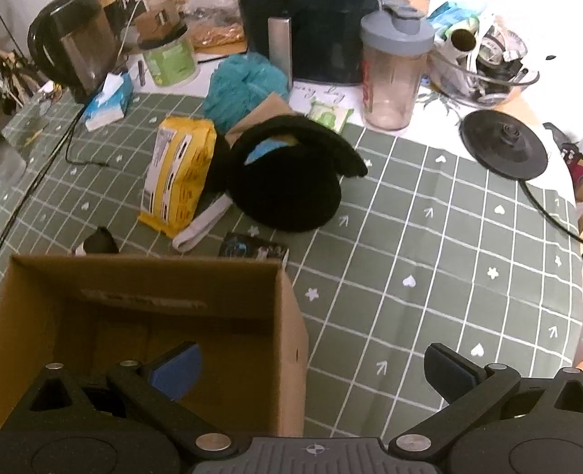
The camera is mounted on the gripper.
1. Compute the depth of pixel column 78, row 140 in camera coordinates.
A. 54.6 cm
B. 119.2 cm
A. 54.6 cm
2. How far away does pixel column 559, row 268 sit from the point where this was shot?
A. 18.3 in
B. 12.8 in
B. 12.8 in
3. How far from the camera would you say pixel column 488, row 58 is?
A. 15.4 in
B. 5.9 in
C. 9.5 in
A. 15.4 in
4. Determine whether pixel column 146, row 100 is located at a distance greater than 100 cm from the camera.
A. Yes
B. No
B. No
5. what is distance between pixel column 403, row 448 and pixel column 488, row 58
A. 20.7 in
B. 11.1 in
A. 20.7 in
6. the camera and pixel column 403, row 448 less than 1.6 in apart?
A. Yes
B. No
B. No
